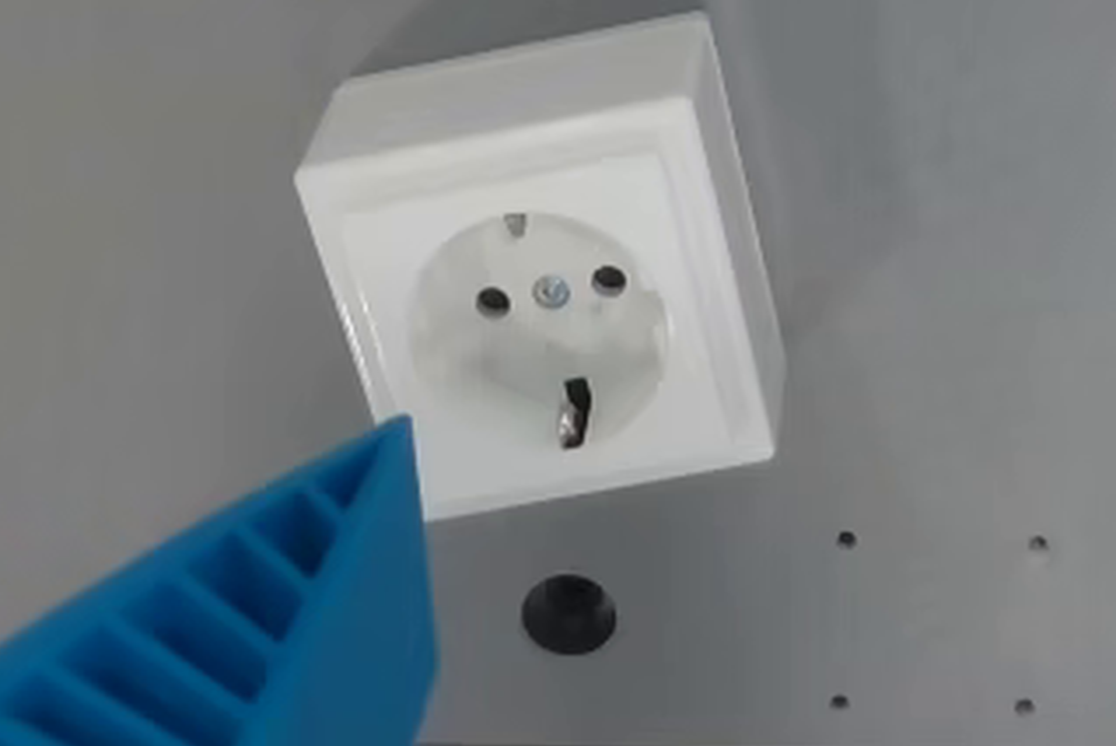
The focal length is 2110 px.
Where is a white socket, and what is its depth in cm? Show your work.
Location: (533, 229)
Opposite edges: (499, 54), (582, 492)
Apparent span = sqrt((582 - 499)^2 + (492 - 54)^2) = 446 px
True span: about 7.3 cm
Depth = focal length * true span / apparent span = 2110 * 7.3 / 446 = 34.5 cm
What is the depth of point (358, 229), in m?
0.317
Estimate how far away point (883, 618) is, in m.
0.405
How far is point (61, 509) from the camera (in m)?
0.392
